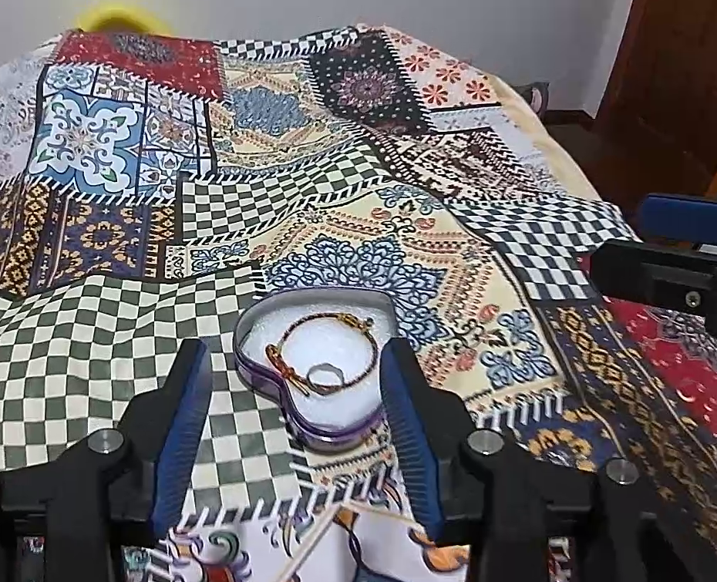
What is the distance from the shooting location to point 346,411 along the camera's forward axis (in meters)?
0.254

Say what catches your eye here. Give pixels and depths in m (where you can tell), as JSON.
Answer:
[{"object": "patchwork bedspread", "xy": [112, 344], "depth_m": 0.278}, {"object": "brown cord bracelet", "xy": [296, 334]}, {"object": "heart-shaped purple jewelry box", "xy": [358, 425], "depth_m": 0.246}, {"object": "silver ring", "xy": [324, 373]}]

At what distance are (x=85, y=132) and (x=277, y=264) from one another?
10.81 inches

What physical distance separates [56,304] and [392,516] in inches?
10.25

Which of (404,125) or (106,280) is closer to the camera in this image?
(106,280)

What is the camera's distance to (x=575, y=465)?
23.0 centimetres

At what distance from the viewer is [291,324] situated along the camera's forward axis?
0.286 meters

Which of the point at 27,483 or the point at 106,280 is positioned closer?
the point at 27,483

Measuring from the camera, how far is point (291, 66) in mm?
682

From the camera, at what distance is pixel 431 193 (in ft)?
1.409

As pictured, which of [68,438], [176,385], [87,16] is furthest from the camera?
[87,16]

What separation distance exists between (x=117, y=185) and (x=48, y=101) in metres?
0.142

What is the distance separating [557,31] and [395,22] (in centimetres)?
80.7

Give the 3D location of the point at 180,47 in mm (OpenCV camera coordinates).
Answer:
(-272, -378, 629)

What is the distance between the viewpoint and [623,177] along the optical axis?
6.162 ft

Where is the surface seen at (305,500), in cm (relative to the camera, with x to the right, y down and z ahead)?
(-2.6, 11.5, 24.0)

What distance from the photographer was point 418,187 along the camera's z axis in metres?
0.431

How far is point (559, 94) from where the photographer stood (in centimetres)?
193.3
